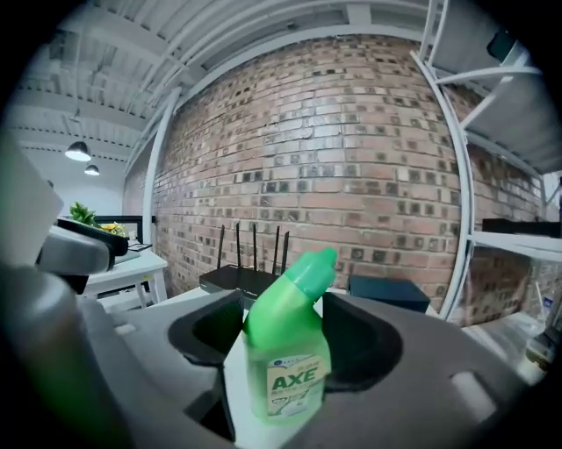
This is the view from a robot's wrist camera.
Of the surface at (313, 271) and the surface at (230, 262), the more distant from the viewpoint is the surface at (230, 262).
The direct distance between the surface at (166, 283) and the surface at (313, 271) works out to 175 centimeters.
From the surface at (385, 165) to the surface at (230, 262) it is 82 centimeters.
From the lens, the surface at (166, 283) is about 110 centimeters away.
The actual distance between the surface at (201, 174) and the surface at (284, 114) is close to 63 centimeters.
